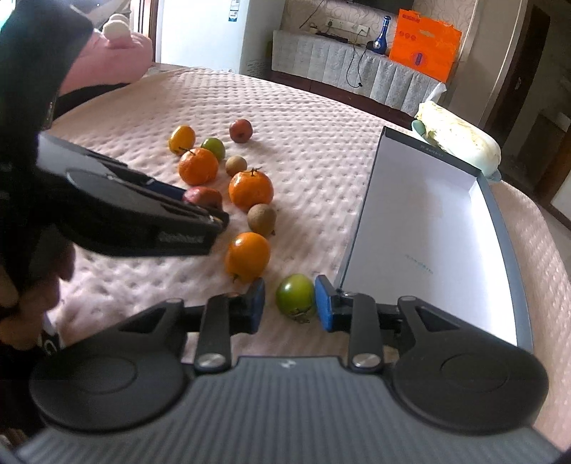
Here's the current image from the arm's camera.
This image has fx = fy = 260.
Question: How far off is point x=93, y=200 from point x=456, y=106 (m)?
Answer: 2.26 m

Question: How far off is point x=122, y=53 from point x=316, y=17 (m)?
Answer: 1.97 m

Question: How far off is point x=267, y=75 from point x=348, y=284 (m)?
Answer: 2.18 m

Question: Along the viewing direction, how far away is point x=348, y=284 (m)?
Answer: 0.20 m

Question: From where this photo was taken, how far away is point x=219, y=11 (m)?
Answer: 1.37 m

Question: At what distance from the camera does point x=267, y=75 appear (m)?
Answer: 1.97 m

